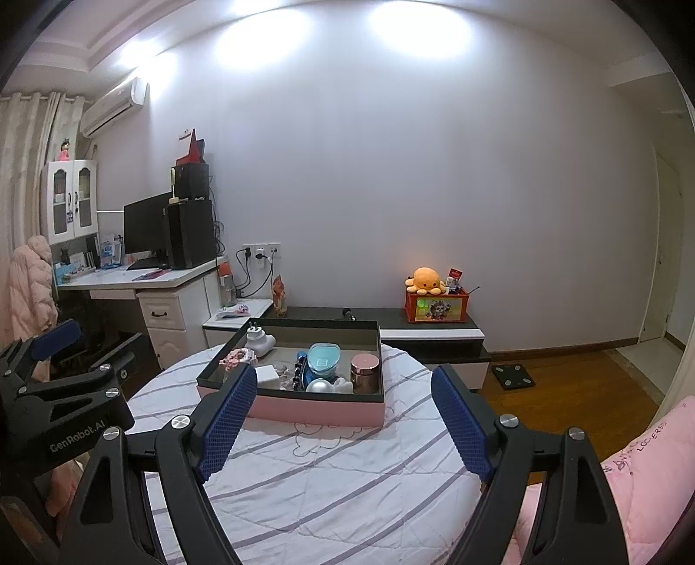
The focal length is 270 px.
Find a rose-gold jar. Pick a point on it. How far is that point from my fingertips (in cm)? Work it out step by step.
Where the fingertips would meet: pixel (344, 371), depth ≈ 12.9 cm
Rose-gold jar: pixel (365, 363), depth ≈ 39.7 cm
Forward = object depth − fingertip depth = 39.7 − 12.9 = 26.8 cm
Right of the fingertips ≈ 3.4 cm
Down from the fingertips ≈ 6.4 cm
Total distance = √(forward² + right² + down²) = √(26.8² + 3.4² + 6.4²) = 27.8 cm
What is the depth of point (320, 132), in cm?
128.2
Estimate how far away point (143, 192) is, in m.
1.456
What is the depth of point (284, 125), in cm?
127.7
